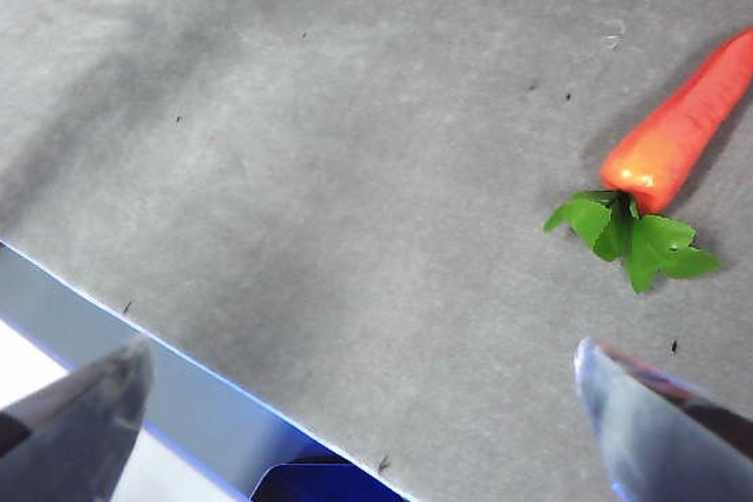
How far forward of the tool tip is the carrot seen at (650, 163), along the tool axis?
~20 centimeters
Do we move right or left to line up with the carrot seen at (650, 163)?
right
